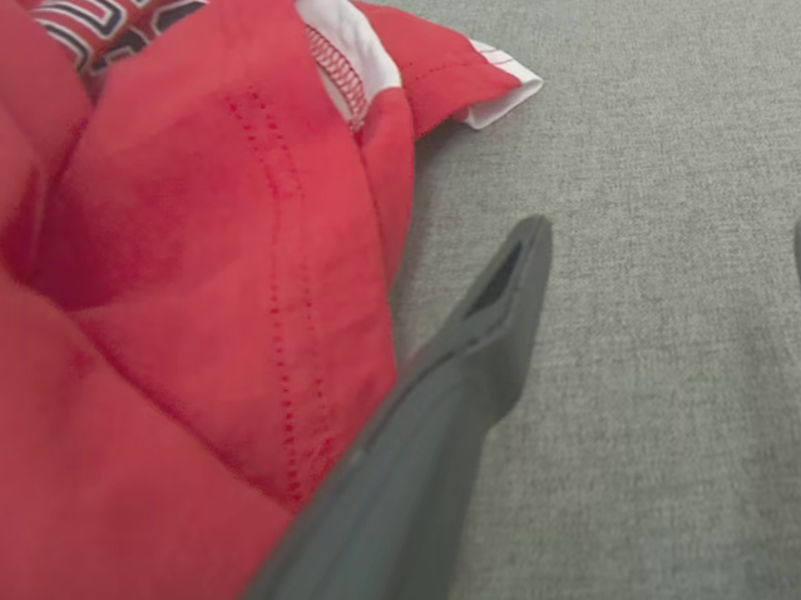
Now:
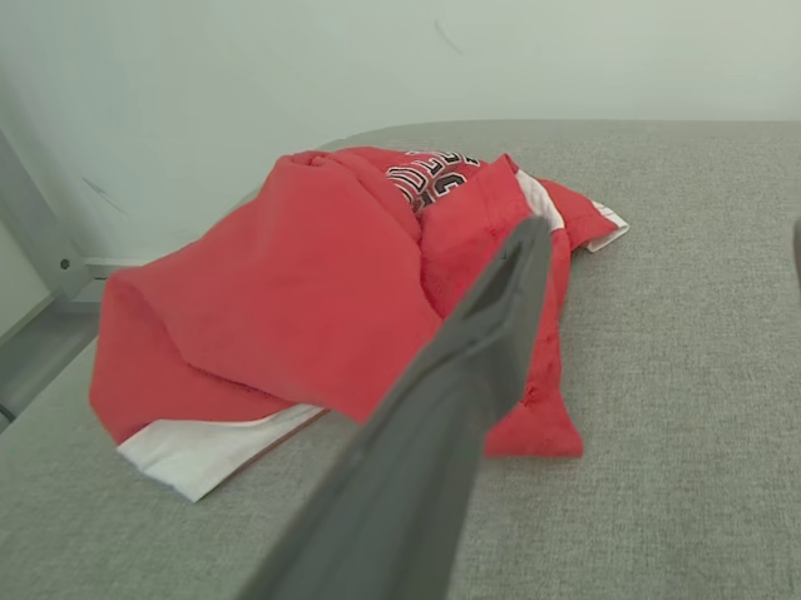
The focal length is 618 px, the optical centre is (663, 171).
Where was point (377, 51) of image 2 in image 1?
out of view
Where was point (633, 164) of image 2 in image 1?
out of view
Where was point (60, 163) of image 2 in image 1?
out of view
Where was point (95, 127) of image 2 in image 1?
out of view
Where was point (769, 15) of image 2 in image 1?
out of view
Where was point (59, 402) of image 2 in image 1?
out of view
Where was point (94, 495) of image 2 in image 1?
out of view
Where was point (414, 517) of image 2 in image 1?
on the gripper
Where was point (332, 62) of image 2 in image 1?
out of view
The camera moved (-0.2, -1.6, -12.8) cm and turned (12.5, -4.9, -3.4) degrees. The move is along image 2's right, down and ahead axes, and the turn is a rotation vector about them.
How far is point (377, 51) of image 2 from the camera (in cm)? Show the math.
In image 1: out of view, so can't triangulate
Depth: about 58.9 cm
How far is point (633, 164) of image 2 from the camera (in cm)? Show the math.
In image 1: out of view, so can't triangulate
Depth: about 38.1 cm
